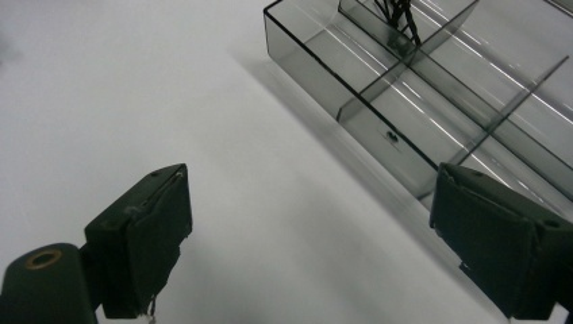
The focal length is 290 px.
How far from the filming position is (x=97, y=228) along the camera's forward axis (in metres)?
0.061

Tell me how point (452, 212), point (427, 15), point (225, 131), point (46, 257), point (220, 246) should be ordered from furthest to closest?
1. point (427, 15)
2. point (225, 131)
3. point (220, 246)
4. point (452, 212)
5. point (46, 257)

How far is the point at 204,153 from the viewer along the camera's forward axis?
17.1 cm

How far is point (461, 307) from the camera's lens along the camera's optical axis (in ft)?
0.467

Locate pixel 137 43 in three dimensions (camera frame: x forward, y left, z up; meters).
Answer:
(0.199, 0.101, 0.081)

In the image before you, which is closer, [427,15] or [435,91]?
[435,91]

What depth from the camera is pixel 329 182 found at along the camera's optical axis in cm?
16.4

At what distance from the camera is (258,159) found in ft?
0.556

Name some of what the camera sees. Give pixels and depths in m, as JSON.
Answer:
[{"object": "box", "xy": [406, 101], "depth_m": 0.180}]

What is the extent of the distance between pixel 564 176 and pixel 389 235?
10.3 centimetres

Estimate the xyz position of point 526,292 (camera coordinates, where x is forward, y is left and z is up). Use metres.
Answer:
(0.063, -0.052, -0.028)

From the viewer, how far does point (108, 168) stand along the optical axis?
168 millimetres

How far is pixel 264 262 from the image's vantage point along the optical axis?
150 millimetres

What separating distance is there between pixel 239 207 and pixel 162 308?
0.062 meters

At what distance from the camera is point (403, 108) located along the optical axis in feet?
0.586

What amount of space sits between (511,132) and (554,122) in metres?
0.031

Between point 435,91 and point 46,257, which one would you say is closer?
point 46,257

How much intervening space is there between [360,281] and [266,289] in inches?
1.84
